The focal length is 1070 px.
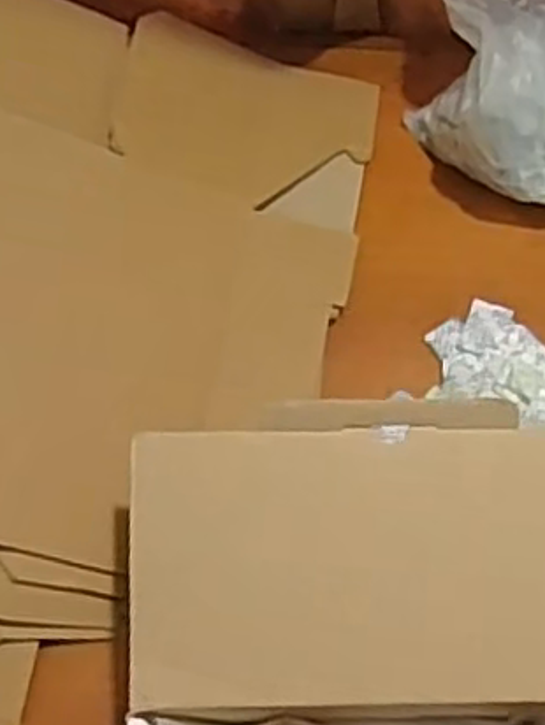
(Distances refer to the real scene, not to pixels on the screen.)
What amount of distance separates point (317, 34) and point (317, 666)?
51.7 centimetres

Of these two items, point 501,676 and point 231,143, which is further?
point 231,143

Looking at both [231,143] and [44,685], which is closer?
[44,685]

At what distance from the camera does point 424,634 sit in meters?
0.59

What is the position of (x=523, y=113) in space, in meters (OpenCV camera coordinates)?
(0.174, -0.173, 0.727)

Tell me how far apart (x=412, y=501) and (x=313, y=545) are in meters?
0.06

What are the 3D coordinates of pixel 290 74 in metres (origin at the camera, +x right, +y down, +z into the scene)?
(0.015, -0.220, 0.816)

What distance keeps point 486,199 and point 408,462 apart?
286mm

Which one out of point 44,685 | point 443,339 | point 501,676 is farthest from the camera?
point 443,339

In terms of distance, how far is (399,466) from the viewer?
1.916ft

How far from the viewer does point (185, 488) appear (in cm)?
57.8

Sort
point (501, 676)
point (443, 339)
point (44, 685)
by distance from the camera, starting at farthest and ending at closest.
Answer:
point (443, 339)
point (44, 685)
point (501, 676)

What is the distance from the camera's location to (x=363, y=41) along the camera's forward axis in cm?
85.0

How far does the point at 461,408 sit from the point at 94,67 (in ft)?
1.22

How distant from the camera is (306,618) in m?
0.58

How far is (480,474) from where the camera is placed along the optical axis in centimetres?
58.2

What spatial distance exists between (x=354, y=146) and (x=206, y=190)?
0.393 feet

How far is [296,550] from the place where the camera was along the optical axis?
58.3cm

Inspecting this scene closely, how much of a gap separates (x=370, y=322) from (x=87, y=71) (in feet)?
0.87

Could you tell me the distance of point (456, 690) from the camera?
1.924 ft

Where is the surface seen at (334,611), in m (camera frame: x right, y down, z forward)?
(0.035, 0.138, 0.586)

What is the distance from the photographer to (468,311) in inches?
29.57
